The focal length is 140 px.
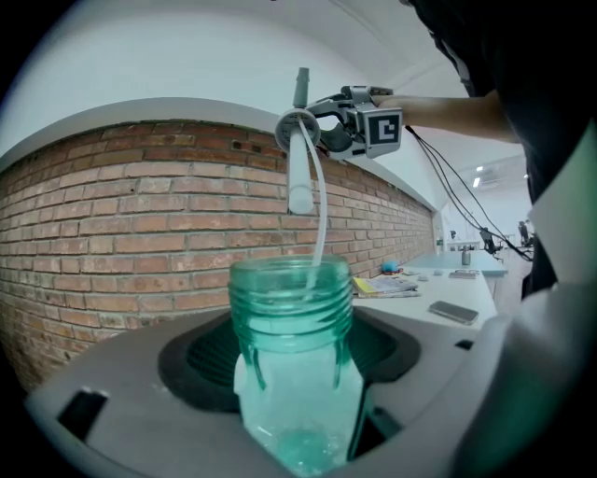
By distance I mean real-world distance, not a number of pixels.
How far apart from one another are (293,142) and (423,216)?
2.34 meters

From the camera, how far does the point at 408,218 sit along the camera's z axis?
121.8 centimetres

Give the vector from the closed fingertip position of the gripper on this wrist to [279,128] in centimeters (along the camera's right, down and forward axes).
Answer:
(-3.4, -22.5, 7.3)

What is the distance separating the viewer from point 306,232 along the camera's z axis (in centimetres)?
56.9

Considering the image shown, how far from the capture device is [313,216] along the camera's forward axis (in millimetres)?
596

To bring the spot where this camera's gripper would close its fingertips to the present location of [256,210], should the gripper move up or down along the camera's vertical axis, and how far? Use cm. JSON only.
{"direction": "up", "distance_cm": 15.5}

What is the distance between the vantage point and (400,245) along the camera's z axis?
1059 mm

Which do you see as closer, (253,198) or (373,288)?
(253,198)

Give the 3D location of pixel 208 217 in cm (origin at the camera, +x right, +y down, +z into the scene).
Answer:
(-27.2, -6.8, 39.3)

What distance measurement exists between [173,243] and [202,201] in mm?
155

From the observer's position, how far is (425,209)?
1778 mm

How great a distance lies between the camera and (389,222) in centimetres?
96.7

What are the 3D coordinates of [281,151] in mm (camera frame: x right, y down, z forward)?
(-64, -374, 538)

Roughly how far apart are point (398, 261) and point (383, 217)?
0.42m

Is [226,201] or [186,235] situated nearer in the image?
[186,235]

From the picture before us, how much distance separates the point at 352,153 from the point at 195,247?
45.7cm

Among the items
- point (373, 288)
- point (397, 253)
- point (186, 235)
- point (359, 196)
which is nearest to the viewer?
point (186, 235)

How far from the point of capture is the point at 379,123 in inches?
5.54

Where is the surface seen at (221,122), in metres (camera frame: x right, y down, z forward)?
(-0.289, -0.454, 0.413)

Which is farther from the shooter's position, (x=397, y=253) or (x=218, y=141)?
(x=397, y=253)

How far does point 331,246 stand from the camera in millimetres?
634

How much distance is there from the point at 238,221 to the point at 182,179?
231 millimetres

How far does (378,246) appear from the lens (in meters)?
0.85

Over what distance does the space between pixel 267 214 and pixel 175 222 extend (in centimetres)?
29.8

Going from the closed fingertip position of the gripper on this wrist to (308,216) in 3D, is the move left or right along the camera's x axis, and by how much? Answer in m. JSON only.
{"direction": "right", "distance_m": 0.042}

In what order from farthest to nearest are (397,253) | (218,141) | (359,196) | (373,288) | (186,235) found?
1. (397,253)
2. (359,196)
3. (373,288)
4. (218,141)
5. (186,235)

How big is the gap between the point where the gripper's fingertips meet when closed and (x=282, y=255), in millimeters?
403
